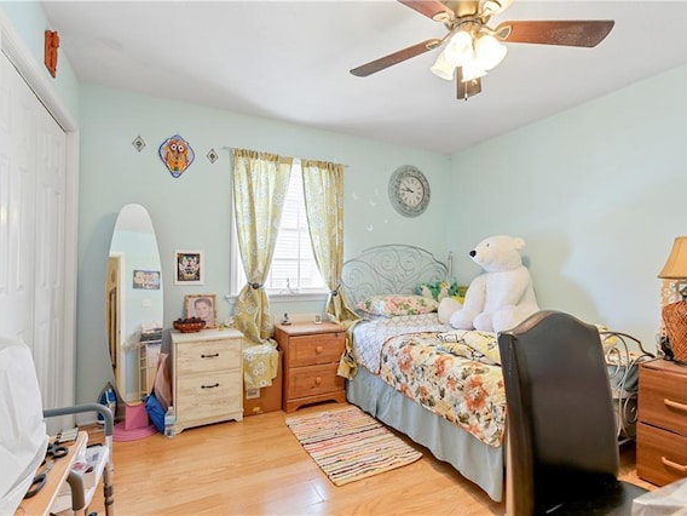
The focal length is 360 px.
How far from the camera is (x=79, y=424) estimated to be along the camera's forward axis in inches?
107

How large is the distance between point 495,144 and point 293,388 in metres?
3.01

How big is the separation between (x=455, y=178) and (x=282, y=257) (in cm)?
219

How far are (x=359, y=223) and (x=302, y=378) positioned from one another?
1615 millimetres

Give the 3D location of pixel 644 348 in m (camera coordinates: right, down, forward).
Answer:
(2.06, 0.62, 2.43)

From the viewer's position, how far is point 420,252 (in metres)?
4.10

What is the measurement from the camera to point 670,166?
2331 mm

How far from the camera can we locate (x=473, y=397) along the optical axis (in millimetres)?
1930

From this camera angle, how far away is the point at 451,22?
1.56 metres

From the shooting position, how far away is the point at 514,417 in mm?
1020

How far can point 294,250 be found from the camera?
3522 mm

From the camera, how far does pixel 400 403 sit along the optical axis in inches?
103

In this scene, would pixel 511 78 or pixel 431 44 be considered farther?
pixel 511 78

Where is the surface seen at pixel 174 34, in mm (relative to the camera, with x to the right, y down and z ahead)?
(-959, -1271, 2109)

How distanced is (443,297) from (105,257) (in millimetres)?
2999

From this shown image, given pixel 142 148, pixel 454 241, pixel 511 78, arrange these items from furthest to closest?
pixel 454 241, pixel 142 148, pixel 511 78

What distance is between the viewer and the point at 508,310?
2.92 meters

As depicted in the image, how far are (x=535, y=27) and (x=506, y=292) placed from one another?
2055mm

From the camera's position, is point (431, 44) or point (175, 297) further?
point (175, 297)

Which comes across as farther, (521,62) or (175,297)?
(175,297)

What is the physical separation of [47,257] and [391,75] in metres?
2.46

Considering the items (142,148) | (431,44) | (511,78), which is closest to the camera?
(431,44)

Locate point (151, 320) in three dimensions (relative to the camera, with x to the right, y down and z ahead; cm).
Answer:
(-145, 47, 281)
